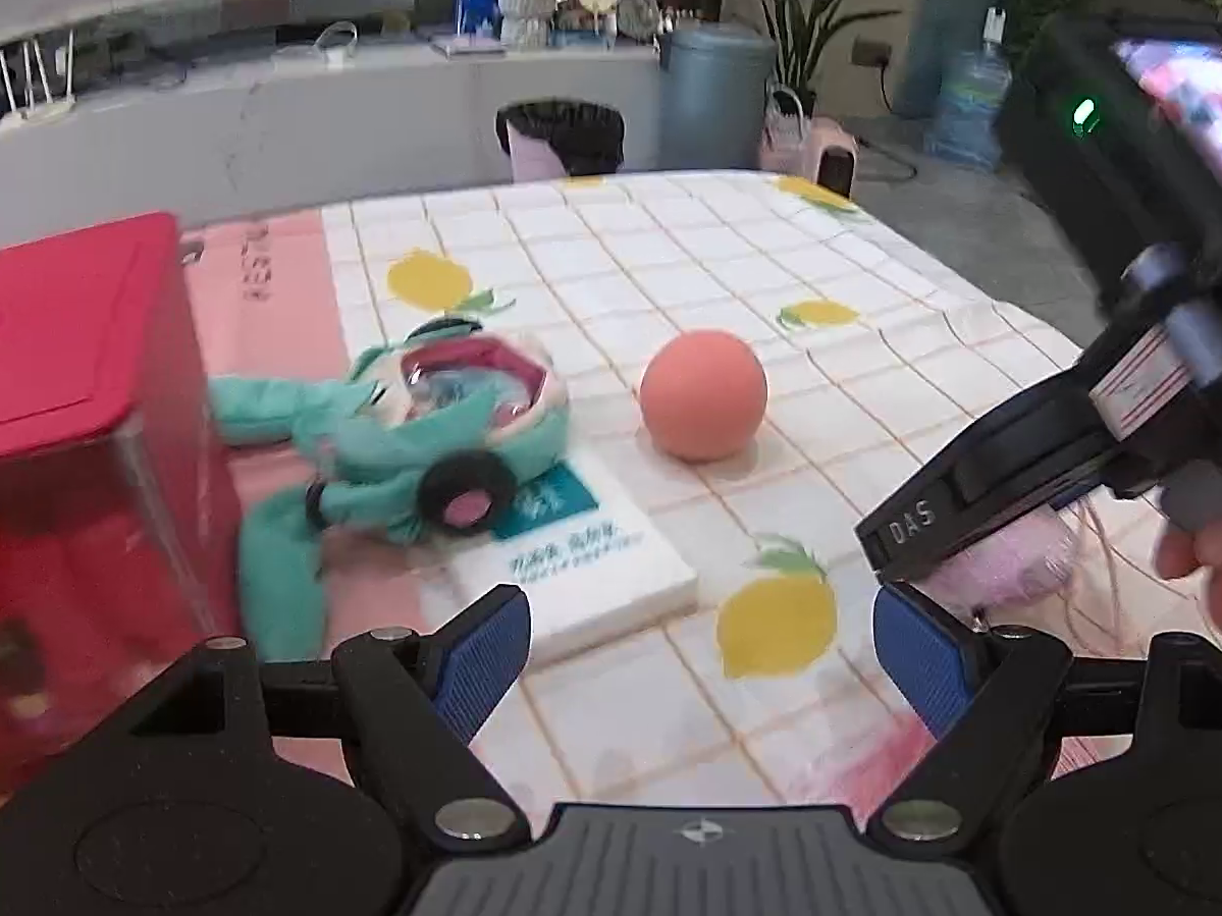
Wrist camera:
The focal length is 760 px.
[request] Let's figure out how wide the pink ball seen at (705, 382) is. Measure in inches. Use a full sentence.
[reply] The width of the pink ball seen at (705, 382) is 1.9 in.
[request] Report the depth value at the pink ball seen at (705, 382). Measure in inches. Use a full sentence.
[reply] From the lens, the pink ball seen at (705, 382) is about 11.0 in away.
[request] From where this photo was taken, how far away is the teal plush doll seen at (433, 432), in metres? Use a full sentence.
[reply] Along the camera's viewing axis, the teal plush doll seen at (433, 432) is 0.224 m out.
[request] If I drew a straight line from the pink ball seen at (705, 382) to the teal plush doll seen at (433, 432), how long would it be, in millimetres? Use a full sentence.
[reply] From the pink ball seen at (705, 382) to the teal plush doll seen at (433, 432) it is 102 mm.
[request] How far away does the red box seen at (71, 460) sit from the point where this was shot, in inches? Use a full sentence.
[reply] The range from the camera to the red box seen at (71, 460) is 4.4 in.
